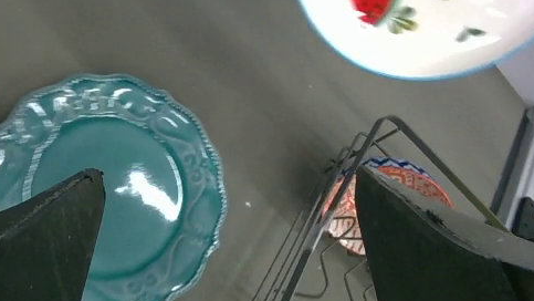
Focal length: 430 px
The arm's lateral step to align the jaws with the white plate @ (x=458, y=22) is 5.8 in right.
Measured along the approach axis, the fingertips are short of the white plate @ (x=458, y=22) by 5.8 in.
